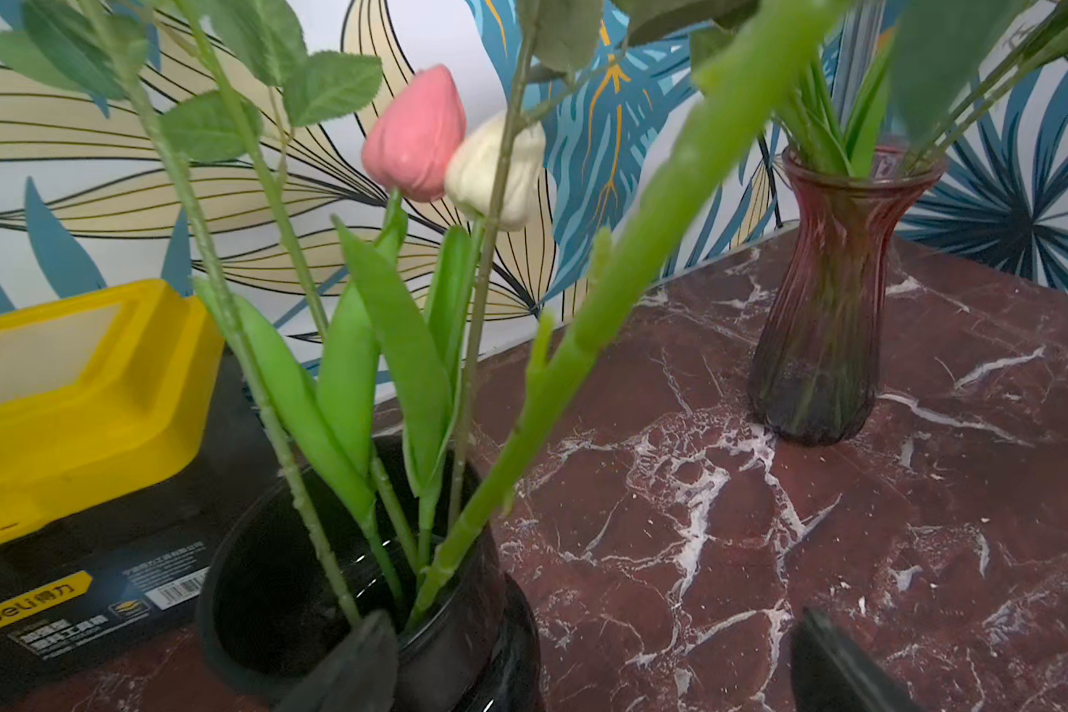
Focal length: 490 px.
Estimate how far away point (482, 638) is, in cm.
17.6
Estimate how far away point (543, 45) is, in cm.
15.3
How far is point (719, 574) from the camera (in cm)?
33.9
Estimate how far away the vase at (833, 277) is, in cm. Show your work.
Physical size ≈ 20.5 cm
Edge pixels: (790, 439), (860, 178)
Apparent size = √((860 - 790)² + (439 - 178)²) = 270 px
Depth = focal length × physical size / apparent size = 490 × 20.5 / 270 = 37.2 cm
